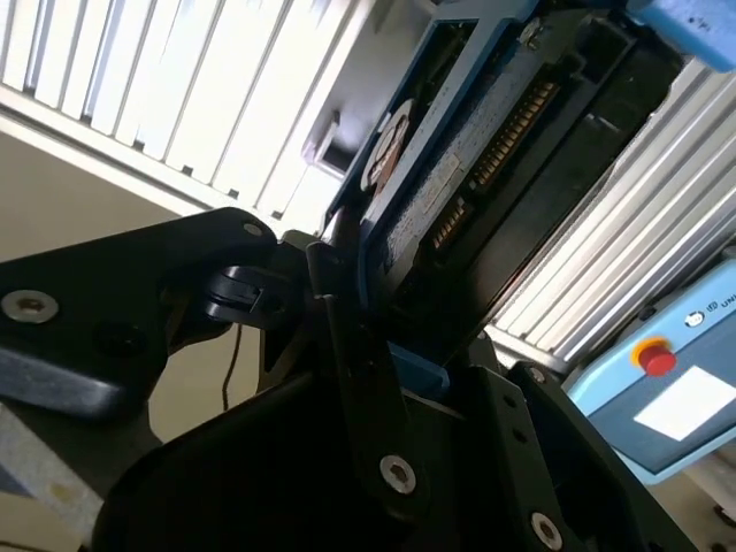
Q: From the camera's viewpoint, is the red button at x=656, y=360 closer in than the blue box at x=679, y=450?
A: Yes.
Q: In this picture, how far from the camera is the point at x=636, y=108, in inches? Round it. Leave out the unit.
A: 3
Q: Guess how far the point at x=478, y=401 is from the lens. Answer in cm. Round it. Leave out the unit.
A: 10
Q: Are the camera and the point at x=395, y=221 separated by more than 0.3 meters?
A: No.
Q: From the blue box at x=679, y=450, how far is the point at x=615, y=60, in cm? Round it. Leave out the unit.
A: 59
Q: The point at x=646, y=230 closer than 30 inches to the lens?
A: Yes.
